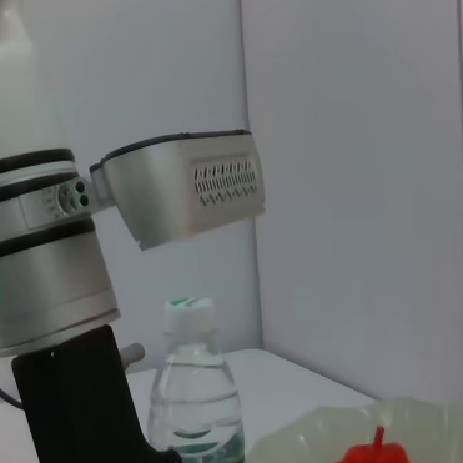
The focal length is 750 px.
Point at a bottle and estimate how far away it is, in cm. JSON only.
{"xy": [196, 404], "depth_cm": 45.2}
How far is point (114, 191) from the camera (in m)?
0.347
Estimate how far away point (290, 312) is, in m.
0.944
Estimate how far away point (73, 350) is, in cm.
34.6
